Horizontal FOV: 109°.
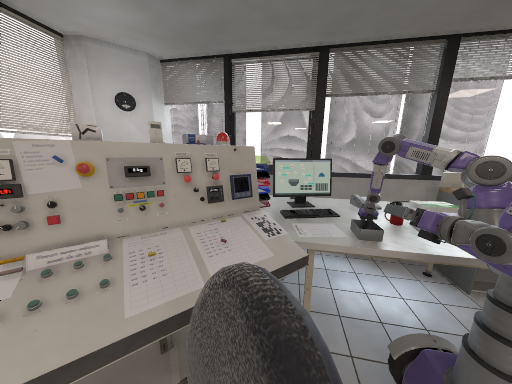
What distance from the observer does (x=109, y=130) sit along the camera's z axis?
2.170 metres

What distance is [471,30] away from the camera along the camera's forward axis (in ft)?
5.793

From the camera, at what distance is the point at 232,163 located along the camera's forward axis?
107.8cm

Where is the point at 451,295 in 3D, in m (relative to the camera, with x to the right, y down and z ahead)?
(1.784, 0.945, 1.668)

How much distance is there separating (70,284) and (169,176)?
0.510 m

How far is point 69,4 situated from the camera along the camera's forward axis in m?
1.511

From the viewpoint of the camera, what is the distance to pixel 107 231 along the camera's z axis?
0.760 m

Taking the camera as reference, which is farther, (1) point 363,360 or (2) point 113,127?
(2) point 113,127

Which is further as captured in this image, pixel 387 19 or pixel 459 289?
pixel 459 289

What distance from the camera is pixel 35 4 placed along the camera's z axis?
4.973 feet

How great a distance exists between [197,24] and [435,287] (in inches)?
133.66

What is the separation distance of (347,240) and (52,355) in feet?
3.899

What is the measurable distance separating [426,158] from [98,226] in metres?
1.392

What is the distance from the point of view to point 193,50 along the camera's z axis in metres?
2.177

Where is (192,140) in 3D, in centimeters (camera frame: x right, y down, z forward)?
(-34.8, -28.2, 100.1)

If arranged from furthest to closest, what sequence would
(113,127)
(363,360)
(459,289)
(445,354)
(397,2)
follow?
(113,127), (459,289), (397,2), (363,360), (445,354)

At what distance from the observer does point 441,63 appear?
189.3 cm

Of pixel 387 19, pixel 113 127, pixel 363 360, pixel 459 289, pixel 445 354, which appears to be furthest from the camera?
pixel 113 127

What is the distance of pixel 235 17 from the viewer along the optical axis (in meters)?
1.634

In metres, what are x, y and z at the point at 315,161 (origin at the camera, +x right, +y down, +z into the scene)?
(0.548, -0.281, 1.682)

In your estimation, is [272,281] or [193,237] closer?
[272,281]

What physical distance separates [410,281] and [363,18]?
2.530m

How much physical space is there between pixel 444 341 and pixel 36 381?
1.535m
